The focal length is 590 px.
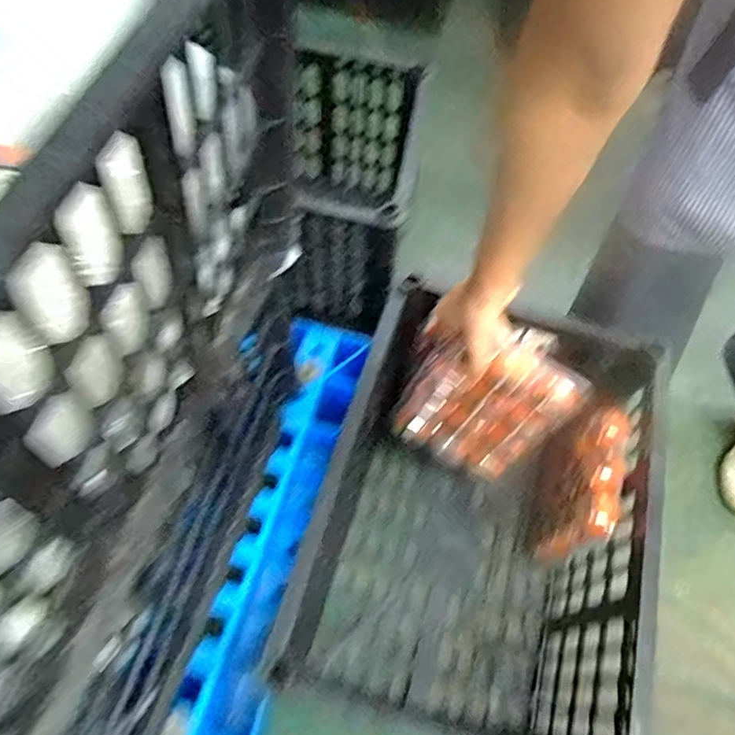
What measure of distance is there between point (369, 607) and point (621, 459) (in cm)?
38.5

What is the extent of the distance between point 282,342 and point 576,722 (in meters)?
0.512

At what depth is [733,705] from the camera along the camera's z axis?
0.757 metres

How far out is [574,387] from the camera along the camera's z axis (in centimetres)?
63.8

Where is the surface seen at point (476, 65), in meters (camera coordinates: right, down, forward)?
(0.269, -0.741, 1.447)

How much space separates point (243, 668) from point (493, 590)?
13.63 inches

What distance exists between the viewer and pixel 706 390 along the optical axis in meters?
0.979

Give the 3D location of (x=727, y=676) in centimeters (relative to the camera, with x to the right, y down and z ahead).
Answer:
(49.0, 42.1, 77.7)

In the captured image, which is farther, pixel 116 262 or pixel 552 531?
pixel 552 531

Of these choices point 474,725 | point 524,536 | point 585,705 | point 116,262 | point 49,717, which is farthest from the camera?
point 524,536

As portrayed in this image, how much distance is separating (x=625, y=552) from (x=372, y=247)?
1.668ft

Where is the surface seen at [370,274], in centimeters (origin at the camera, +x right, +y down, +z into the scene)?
(0.5, -14.2, 90.4)

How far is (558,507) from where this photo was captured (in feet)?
2.543

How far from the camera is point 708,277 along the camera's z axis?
2.206 ft

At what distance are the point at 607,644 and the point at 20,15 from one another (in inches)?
28.59

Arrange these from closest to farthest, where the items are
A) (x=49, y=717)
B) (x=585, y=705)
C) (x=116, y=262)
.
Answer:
(x=116, y=262) < (x=49, y=717) < (x=585, y=705)

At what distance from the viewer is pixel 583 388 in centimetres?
63.6

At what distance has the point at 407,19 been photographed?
1391 millimetres

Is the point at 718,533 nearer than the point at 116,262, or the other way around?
the point at 116,262

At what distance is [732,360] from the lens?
878 millimetres

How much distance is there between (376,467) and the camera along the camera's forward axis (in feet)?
2.953

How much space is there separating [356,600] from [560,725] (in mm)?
289

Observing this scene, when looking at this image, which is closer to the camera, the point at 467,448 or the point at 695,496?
the point at 467,448
